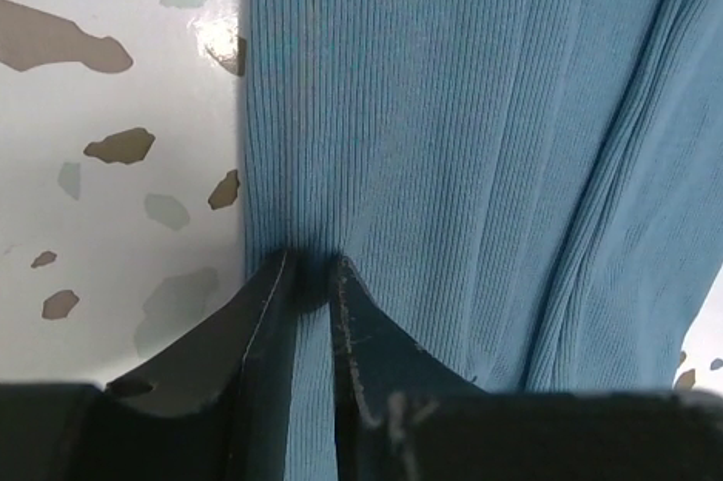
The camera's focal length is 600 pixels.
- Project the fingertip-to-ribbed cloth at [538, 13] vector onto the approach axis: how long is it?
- 5.0 centimetres
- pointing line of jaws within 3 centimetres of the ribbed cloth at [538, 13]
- Nope
